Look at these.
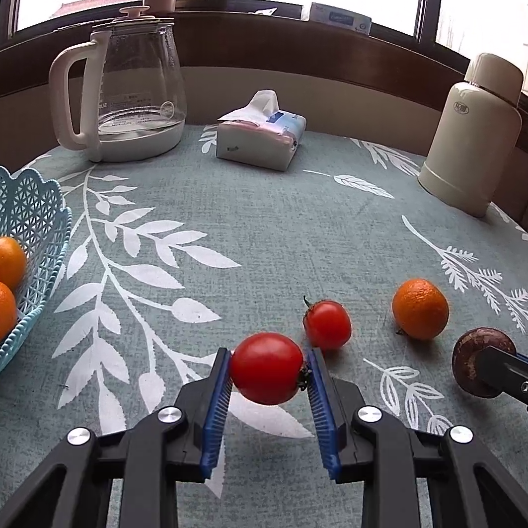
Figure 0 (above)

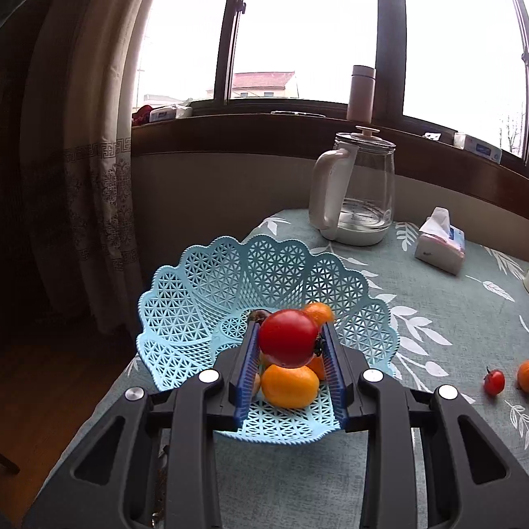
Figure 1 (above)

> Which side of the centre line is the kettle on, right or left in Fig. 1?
right
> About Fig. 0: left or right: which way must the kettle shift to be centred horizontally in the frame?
right
